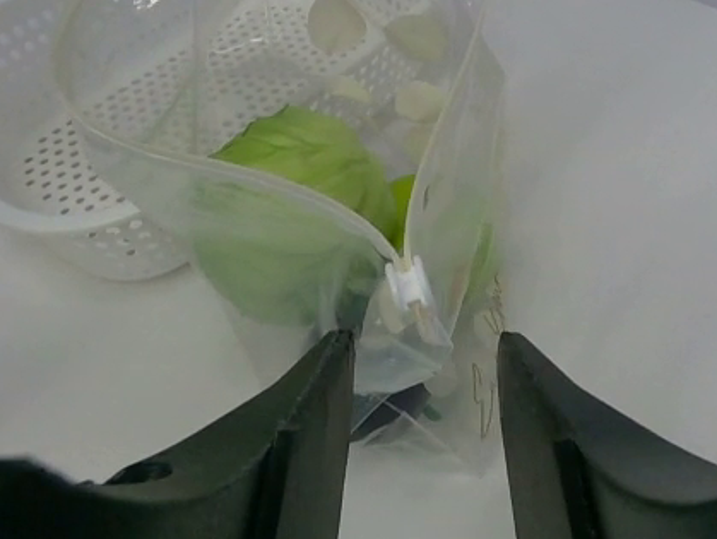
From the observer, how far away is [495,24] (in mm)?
563

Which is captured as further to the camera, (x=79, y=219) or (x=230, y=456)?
(x=79, y=219)

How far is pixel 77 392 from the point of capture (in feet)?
1.276

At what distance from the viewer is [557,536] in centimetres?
7.9

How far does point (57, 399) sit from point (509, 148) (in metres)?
0.328

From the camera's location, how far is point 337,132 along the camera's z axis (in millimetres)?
291

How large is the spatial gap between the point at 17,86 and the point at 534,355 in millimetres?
493

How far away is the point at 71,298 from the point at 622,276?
338 millimetres

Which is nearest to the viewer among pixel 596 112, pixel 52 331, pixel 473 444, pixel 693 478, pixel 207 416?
pixel 693 478

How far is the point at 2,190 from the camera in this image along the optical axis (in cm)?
47.6

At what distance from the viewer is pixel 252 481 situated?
73 millimetres

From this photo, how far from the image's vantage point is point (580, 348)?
37.4cm

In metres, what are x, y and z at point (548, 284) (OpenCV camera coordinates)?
(0.116, 0.009, 0.401)

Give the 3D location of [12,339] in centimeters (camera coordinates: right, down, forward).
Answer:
(-20.1, 4.1, 41.5)

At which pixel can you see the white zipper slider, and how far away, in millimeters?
(409,295), 169 millimeters

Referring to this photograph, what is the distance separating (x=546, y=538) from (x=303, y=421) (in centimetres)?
3.7

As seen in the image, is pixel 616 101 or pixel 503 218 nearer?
pixel 503 218

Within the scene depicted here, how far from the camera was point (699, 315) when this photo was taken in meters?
0.378
